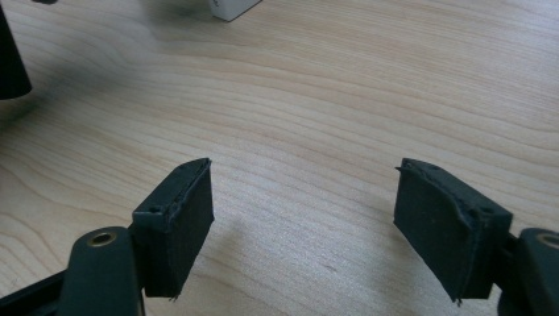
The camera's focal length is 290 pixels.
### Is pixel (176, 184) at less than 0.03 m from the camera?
No

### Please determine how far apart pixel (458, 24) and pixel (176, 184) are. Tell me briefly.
About 0.183 m.

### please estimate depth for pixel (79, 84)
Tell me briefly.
0.167 m.

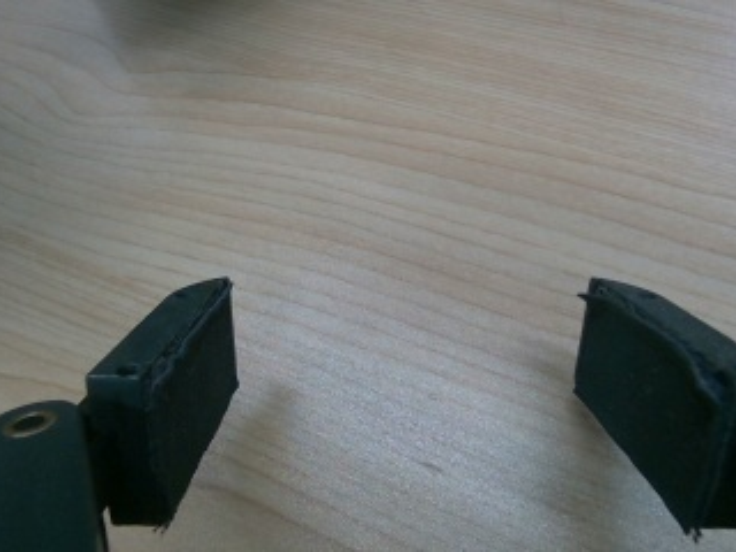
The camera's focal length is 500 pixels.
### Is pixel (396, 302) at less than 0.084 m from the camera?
No

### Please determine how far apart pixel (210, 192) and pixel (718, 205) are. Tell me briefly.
About 0.138 m.

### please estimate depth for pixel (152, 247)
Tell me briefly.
0.138 m.

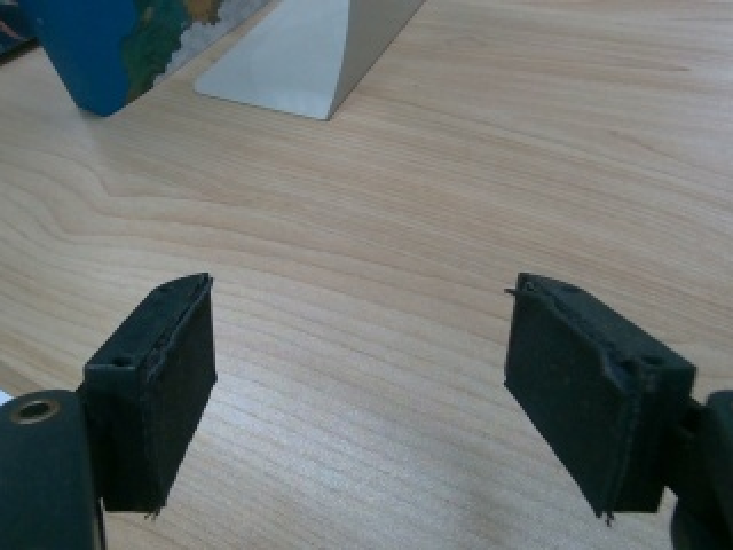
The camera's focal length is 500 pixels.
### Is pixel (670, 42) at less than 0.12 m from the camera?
No

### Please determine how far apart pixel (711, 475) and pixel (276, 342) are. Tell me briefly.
About 0.121 m.

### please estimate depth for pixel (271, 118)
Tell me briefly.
0.236 m.

